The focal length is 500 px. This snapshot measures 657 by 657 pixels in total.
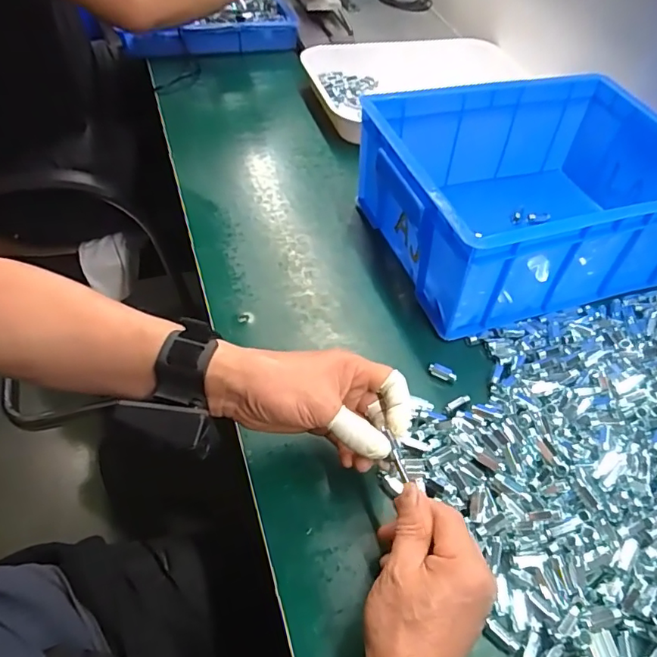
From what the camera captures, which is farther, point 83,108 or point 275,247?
point 83,108

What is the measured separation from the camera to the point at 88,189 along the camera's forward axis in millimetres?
918

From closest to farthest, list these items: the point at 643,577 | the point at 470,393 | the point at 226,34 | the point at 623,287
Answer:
the point at 643,577
the point at 470,393
the point at 623,287
the point at 226,34

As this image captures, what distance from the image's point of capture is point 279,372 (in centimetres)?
35.9

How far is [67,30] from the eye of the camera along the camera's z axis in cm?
80.2

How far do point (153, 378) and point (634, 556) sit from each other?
0.380 metres

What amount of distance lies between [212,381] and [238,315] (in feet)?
0.575

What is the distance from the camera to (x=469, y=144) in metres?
0.651

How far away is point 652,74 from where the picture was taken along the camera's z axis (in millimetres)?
659

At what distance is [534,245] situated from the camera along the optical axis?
449 mm

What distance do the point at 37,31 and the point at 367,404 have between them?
2.455ft

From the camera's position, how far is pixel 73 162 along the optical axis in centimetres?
96.9

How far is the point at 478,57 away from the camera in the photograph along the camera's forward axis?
89.5 centimetres

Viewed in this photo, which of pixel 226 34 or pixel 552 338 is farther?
pixel 226 34

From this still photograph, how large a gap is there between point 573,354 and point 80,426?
3.957ft

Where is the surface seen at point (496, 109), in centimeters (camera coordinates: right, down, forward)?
(20.5, -25.9, 62.8)

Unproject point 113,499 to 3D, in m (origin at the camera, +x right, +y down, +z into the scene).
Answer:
(-0.526, 0.428, 1.251)

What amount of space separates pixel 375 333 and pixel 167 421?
93.3 centimetres

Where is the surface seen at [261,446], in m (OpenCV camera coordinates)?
(-0.056, 0.103, 0.429)

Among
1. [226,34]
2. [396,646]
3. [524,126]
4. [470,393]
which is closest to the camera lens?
[396,646]

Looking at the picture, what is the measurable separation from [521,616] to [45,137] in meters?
1.003

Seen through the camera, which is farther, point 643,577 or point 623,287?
point 623,287

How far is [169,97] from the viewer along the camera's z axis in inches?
32.09
